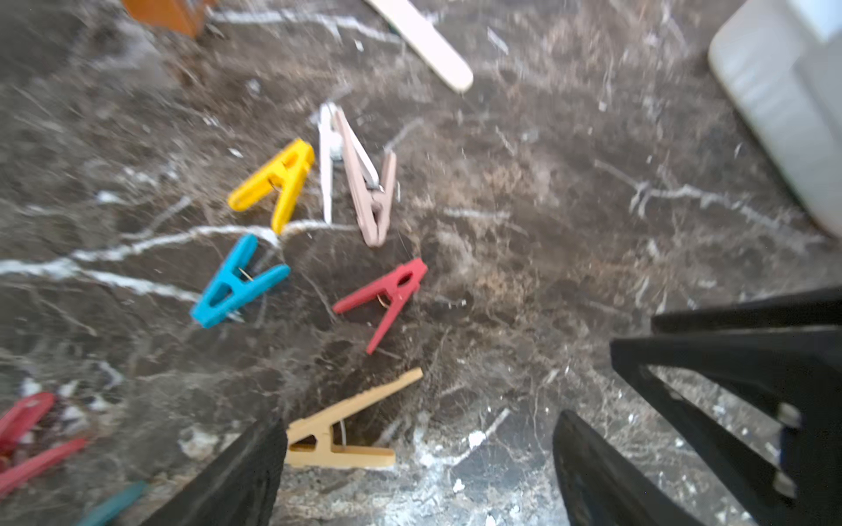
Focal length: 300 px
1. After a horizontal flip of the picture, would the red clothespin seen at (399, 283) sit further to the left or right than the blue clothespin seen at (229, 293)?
left
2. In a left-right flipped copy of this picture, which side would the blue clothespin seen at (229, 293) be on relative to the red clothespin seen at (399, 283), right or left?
right
